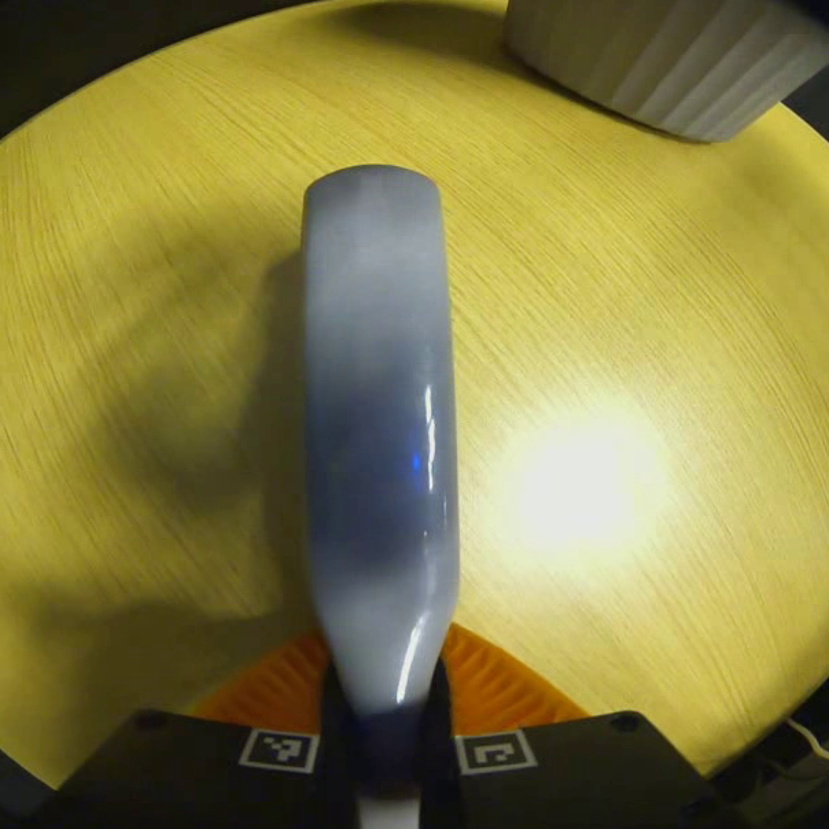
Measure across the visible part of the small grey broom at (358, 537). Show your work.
Actual size ≈ 3.5 cm
Endpoints: (306, 539), (457, 535)
Size in pixels = sqrt((457 - 306)^2 + (539 - 535)^2) = 151 px
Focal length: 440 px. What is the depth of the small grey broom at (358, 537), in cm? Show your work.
Depth = focal length * actual size / size in pixels = 440 * 3.5 / 151 = 10.2 cm
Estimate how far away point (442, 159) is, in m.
0.148
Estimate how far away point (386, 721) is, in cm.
8.4
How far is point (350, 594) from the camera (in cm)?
9.2
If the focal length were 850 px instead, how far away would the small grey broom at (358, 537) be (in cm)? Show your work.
Depth = focal length * actual size / size in pixels = 850 * 3.5 / 151 = 19.7 cm
